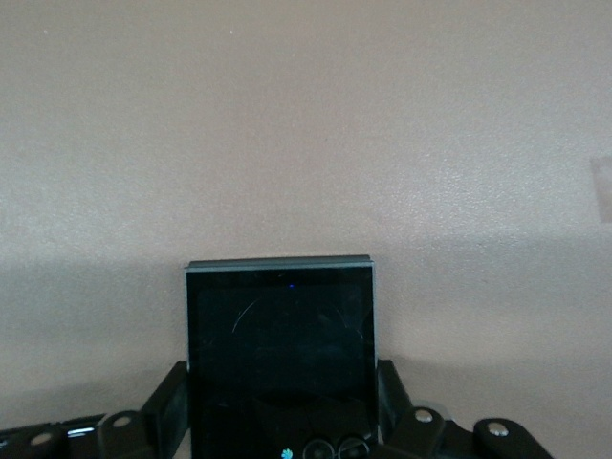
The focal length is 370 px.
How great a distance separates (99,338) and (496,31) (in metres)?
0.210

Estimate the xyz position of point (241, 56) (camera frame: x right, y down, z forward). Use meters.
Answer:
(-0.028, -0.074, 0.154)

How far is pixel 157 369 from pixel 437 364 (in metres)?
0.115

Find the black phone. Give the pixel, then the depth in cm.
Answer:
[279,360], 14.0 cm

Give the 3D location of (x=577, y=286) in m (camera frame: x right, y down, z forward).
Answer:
(0.114, 0.022, 0.156)

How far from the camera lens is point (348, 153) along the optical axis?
155 millimetres

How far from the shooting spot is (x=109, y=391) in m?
0.148

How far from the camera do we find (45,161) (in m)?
0.150

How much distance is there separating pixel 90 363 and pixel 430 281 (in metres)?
0.143

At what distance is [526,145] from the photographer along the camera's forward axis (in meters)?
0.157

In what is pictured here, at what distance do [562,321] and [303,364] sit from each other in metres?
0.111

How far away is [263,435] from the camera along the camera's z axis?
5.43 inches

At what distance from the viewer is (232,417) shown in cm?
13.8

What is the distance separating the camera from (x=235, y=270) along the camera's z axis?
139mm

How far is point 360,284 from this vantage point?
14.0 centimetres
